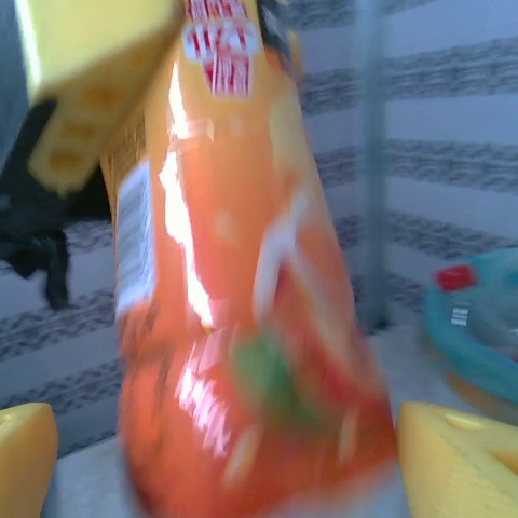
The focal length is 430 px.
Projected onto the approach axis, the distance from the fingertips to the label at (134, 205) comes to 1in.
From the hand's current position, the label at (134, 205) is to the left.
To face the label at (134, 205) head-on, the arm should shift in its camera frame up.
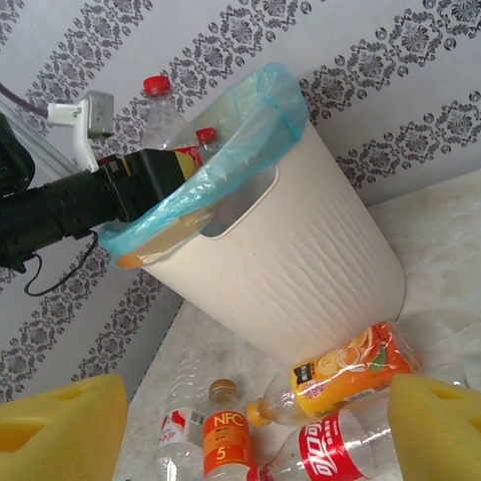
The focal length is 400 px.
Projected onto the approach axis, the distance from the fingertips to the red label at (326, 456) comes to 6in.
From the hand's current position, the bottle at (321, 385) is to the right.
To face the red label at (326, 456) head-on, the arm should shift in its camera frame down.
